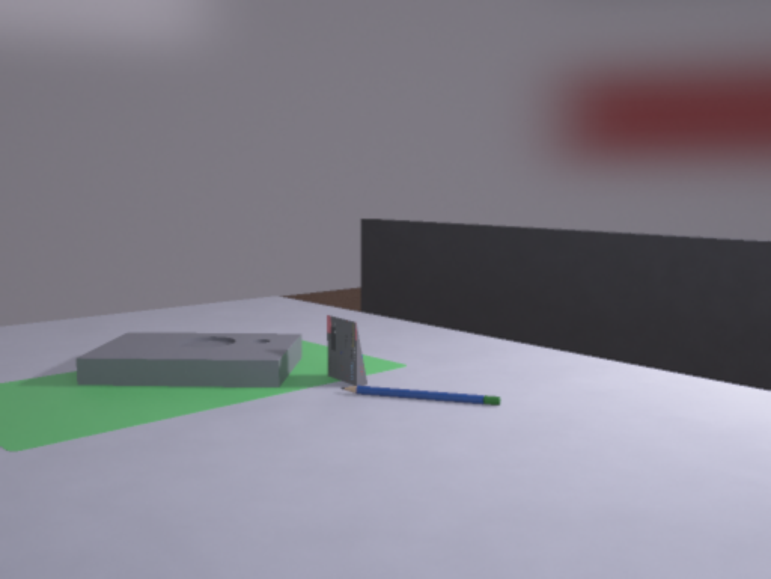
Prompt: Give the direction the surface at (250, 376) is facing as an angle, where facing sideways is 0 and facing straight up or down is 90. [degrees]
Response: 0°.

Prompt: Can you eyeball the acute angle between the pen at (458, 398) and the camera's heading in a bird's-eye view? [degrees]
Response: 72°.

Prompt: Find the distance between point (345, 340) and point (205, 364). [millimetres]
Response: 123 mm.

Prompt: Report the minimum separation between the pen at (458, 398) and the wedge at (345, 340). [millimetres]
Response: 20 mm.

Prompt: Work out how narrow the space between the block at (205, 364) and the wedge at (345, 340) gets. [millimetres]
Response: 36 mm.

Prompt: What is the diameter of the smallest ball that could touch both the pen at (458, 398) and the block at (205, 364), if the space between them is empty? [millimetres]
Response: 56 mm.

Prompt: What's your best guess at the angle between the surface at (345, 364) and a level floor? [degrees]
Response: 90°.

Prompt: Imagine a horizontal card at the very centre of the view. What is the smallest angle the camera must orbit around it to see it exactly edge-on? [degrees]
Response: 8°.

